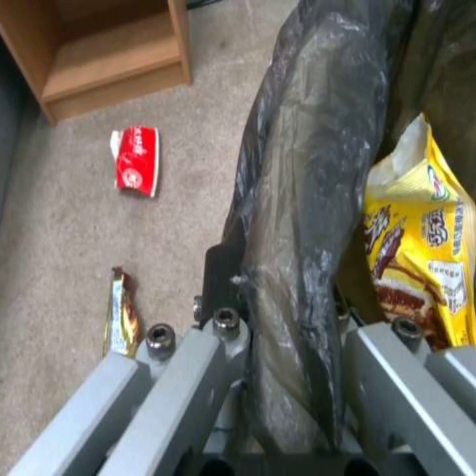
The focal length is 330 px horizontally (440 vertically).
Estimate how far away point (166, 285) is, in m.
0.612
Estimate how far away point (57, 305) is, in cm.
63.6
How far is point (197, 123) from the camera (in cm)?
80.3
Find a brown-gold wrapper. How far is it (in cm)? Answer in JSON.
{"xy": [123, 326], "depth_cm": 56.8}
